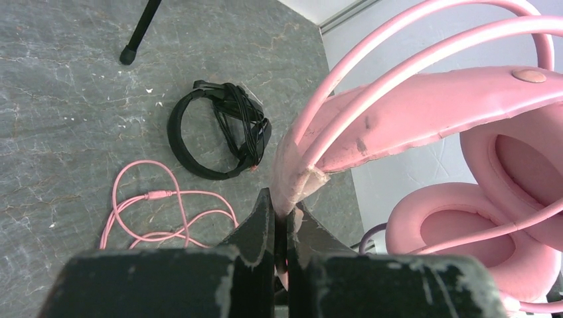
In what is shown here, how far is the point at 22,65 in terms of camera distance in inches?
13.21

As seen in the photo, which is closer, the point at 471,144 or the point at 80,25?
the point at 471,144

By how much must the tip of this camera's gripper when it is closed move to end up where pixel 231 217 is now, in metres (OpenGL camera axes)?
(-0.095, -0.084, -0.357)

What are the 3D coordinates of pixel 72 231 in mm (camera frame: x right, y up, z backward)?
(-251, -85, -334)

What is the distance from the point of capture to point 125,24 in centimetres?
44.4

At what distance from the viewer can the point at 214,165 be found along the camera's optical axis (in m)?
0.507

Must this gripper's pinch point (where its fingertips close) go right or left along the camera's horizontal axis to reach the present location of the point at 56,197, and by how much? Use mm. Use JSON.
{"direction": "left", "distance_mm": 265}

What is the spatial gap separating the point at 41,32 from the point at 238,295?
1.553 feet

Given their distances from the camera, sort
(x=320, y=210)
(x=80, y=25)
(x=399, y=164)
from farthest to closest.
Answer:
(x=399, y=164) > (x=320, y=210) > (x=80, y=25)

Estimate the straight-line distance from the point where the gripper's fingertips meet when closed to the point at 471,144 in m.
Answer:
0.122

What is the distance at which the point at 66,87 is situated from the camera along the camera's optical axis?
36.4 centimetres

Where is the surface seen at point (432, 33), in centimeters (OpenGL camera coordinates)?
(40.1, 34.7, -78.0)

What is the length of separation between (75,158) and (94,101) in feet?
0.275

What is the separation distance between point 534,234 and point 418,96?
0.145 metres

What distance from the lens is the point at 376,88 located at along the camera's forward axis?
0.311 ft

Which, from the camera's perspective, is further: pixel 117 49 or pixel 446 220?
pixel 117 49

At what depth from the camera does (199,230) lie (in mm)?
455

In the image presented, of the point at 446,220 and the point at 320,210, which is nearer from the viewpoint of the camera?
the point at 446,220

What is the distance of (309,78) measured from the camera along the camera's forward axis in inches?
32.49

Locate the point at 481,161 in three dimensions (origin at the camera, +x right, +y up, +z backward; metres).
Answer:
(0.121, -0.001, -0.177)

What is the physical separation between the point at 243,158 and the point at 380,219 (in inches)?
20.94

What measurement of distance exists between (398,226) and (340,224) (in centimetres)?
56.5

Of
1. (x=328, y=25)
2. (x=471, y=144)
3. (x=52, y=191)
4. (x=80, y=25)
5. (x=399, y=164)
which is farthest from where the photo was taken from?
(x=328, y=25)

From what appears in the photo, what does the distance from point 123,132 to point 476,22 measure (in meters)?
0.834

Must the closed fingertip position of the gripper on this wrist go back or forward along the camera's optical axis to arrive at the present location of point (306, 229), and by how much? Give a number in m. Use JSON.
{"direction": "back", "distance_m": 0.057}

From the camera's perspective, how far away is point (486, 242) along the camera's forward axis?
0.196m

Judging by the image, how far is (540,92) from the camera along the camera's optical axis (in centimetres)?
11.3
